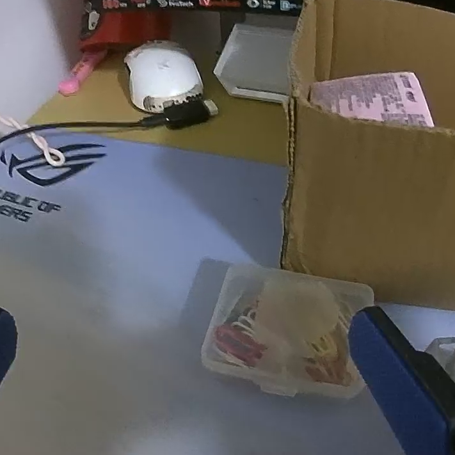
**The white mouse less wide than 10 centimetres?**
yes

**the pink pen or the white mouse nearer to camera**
That's the white mouse.

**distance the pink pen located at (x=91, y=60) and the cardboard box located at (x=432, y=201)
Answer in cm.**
roughly 38.1 centimetres

